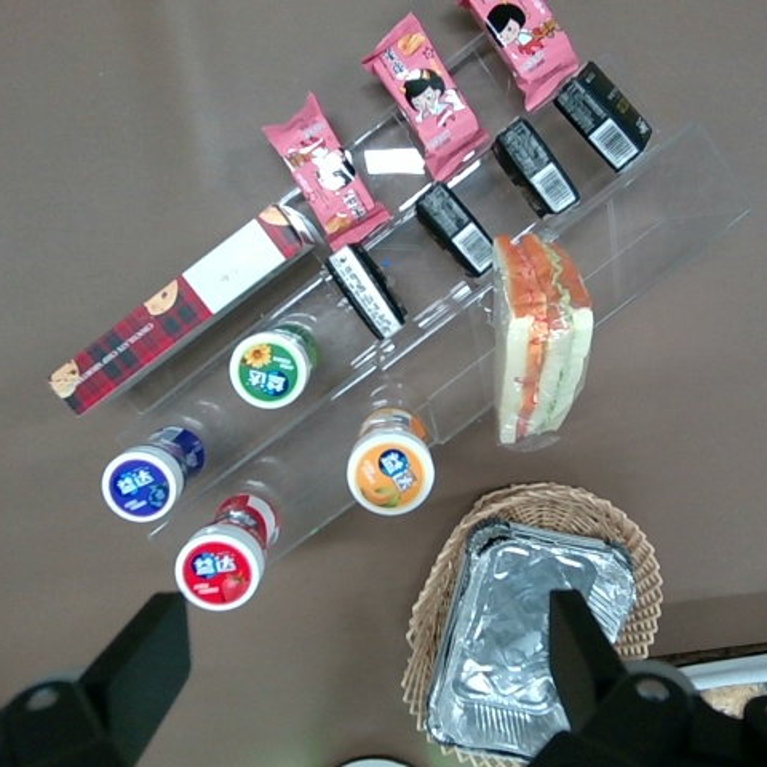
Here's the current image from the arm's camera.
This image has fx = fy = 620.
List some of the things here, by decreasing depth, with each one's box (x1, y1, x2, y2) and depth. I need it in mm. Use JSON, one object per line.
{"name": "aluminum foil tray", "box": [427, 521, 636, 759], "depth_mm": 603}
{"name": "wicker basket", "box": [403, 483, 662, 767], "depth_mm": 596}
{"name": "clear acrylic display stand", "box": [120, 38, 746, 562], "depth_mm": 590}
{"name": "pink snack packet", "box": [262, 93, 390, 251], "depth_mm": 513}
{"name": "pink snack packet", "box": [457, 0, 580, 112], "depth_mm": 499}
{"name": "pink snack packet", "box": [363, 13, 487, 181], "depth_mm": 499}
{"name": "red plaid cookie box", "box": [48, 205, 318, 415], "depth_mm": 477}
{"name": "small black box", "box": [326, 244, 407, 340], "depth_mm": 453}
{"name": "round-lidded plastic jar", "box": [102, 427, 205, 523], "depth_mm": 450}
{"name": "small black box", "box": [415, 182, 494, 276], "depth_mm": 446}
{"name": "small black box", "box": [492, 118, 580, 216], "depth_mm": 442}
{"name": "small black box", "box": [554, 62, 652, 171], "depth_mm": 438}
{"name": "round-lidded plastic jar", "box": [230, 323, 318, 409], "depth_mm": 437}
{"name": "round-lidded plastic jar", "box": [174, 494, 280, 612], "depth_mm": 397}
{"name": "round-lidded plastic jar", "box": [347, 407, 435, 516], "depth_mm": 389}
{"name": "packaged sandwich", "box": [494, 235, 594, 449], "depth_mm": 359}

